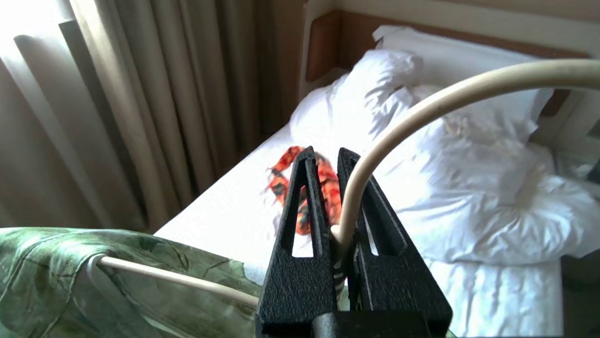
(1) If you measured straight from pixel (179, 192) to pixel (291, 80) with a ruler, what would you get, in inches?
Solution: 39
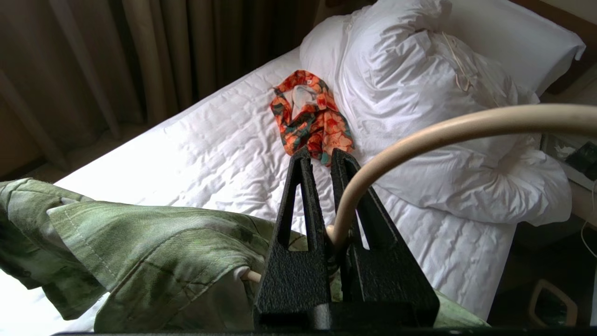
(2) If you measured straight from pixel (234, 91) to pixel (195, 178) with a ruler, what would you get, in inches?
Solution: 17
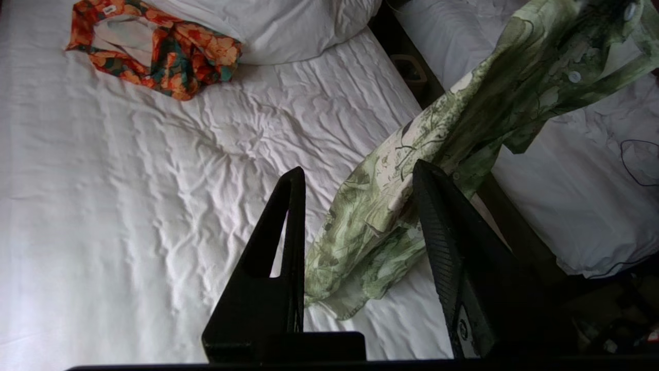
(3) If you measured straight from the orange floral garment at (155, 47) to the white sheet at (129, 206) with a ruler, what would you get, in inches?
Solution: 17
